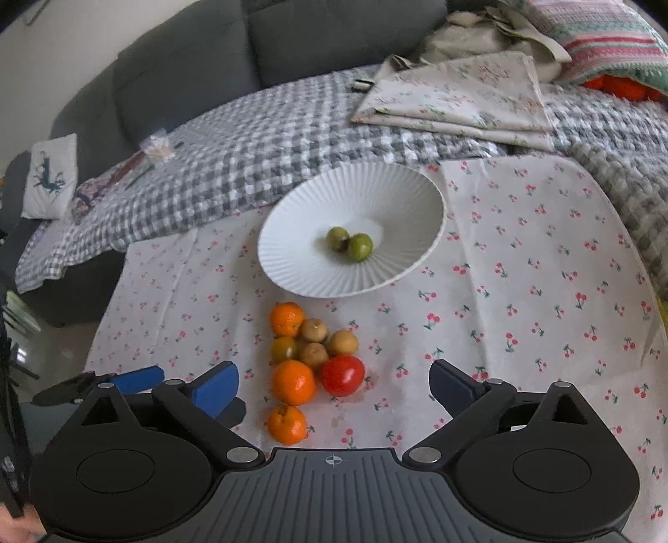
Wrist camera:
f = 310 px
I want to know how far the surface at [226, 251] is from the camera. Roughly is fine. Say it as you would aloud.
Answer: Four hundred thirty millimetres.
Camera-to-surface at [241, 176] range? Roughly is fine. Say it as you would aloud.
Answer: Four hundred sixty-one millimetres.
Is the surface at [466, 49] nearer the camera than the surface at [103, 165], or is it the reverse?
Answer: The surface at [466, 49].
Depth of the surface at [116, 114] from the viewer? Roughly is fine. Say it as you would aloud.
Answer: Eight hundred thirty-nine millimetres.
